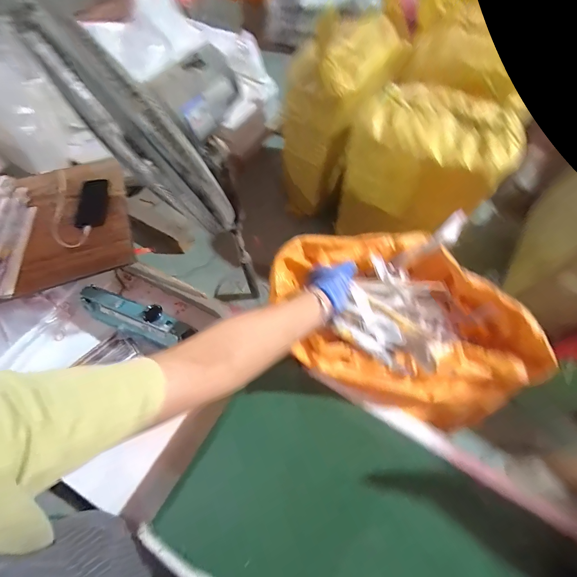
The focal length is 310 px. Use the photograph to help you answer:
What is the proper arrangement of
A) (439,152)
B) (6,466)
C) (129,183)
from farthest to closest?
(129,183), (439,152), (6,466)

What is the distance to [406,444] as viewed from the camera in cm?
56.8

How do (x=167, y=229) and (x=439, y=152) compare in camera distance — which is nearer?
(x=439, y=152)

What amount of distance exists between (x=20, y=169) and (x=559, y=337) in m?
2.283

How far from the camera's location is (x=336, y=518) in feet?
1.783

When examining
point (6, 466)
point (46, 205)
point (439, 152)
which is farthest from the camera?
point (46, 205)

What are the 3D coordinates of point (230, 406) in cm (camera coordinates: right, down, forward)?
(-11.7, 23.9, 62.2)

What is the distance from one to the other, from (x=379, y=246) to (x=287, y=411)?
1.256 feet

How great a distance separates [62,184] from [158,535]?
3.049 feet

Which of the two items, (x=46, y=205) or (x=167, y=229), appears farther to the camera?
(x=167, y=229)

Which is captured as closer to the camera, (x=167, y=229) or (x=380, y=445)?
(x=380, y=445)

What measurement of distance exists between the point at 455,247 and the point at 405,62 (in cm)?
80.3

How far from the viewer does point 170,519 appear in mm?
554

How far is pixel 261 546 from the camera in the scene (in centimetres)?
53.3

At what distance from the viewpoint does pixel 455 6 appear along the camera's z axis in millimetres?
1044

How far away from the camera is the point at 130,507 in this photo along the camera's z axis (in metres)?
0.676

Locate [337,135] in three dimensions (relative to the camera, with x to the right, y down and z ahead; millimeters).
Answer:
(208, -653, 1312)

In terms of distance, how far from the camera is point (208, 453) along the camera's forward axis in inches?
23.62

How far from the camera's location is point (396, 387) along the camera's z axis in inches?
22.42

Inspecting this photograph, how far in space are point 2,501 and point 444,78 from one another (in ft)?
4.580

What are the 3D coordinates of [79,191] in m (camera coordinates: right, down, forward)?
(-0.623, -0.290, 0.916)

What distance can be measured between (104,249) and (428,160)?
91.2 cm

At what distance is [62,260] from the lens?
31.29 inches
